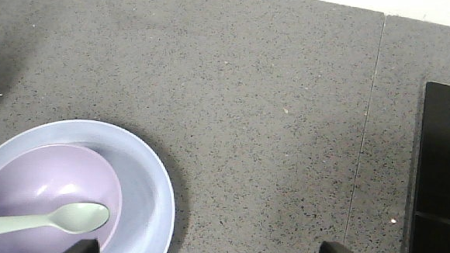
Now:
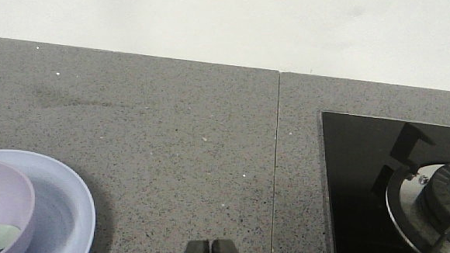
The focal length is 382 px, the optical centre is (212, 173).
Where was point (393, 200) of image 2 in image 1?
out of view
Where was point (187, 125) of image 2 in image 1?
[268, 89]
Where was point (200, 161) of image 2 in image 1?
[279, 138]
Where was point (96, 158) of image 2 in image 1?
[174, 127]
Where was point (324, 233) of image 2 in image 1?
[401, 242]
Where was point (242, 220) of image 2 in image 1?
[316, 217]
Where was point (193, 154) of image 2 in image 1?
[272, 128]
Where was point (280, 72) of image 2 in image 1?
[385, 15]
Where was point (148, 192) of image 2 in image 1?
[224, 173]
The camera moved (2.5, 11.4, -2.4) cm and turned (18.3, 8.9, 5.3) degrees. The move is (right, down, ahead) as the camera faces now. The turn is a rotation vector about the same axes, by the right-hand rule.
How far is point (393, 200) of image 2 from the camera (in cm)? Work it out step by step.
In image 1: out of view, so can't triangulate
Depth ~ 41.8 cm
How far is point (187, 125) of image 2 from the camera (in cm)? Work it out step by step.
In image 1: (268, 89)
Lens distortion: small
Corrected for the turn = (268, 89) rotated by (-18.3, -8.9, -5.3) degrees = (205, 211)
Disparity in y = 211 - 125 = 86 px
Pixels from centre = 211 - 173 = 38 px
Depth = (focal length * move down - pixels from centre * move ahead) / disparity = (382 * 11.4 - 38 * (-2.4)) / 86 = (4354.8 - (-91.2)) / 86 = 4446 / 86 = 51.7 cm
